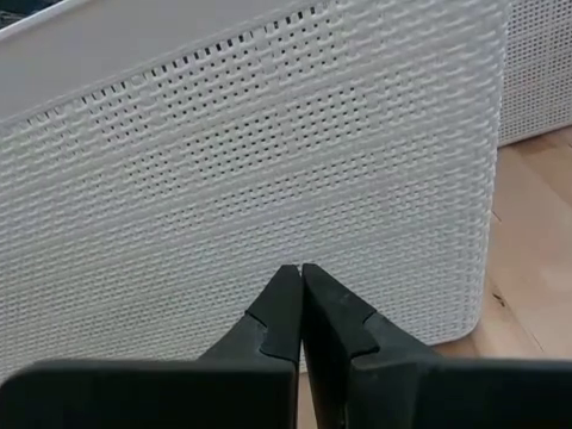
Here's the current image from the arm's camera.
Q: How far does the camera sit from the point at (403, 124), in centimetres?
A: About 14.4 cm.
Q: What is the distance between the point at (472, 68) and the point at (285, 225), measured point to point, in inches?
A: About 3.5 in.
